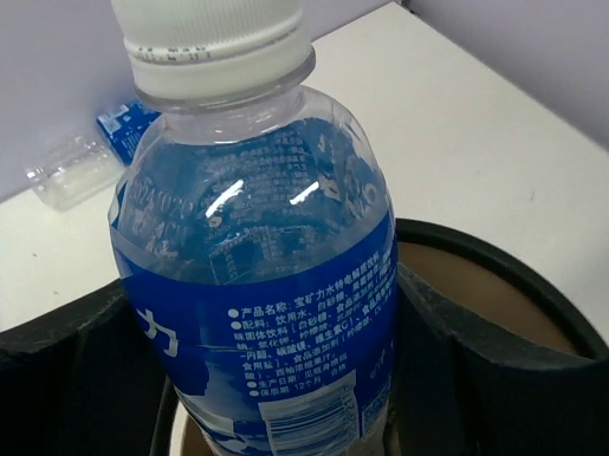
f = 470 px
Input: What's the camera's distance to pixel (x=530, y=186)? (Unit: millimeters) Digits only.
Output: 538
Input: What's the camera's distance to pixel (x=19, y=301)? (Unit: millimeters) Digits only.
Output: 470
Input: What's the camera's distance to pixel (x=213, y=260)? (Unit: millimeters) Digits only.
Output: 84
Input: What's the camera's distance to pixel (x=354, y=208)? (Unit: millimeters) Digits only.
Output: 93
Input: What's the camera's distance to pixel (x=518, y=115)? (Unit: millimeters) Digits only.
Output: 594
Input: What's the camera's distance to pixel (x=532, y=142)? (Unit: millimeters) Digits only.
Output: 571
